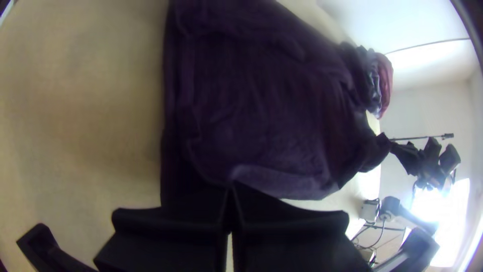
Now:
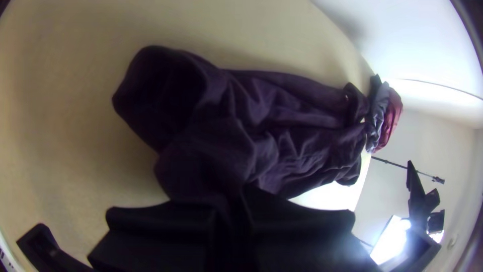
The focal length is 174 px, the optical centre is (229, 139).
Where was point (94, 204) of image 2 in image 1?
[105, 94]
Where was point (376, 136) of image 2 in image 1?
[377, 97]
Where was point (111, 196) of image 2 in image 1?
[132, 81]
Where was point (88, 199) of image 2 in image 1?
[100, 86]
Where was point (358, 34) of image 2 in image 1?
[335, 15]
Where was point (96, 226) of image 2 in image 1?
[97, 131]
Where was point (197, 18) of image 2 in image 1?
out of view
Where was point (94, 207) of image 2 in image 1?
[104, 98]
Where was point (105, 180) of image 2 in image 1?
[130, 62]
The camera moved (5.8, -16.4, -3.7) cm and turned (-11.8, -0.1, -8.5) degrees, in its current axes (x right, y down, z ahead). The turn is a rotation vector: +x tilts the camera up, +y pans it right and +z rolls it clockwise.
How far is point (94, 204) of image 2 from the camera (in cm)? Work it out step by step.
Same point in image 1: (105, 94)
Lens distortion: too large to triangulate
Estimated depth: about 15.3 cm
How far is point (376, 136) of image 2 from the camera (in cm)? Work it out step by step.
Same point in image 1: (377, 97)
Lens distortion: too large to triangulate
Estimated depth: about 48.9 cm
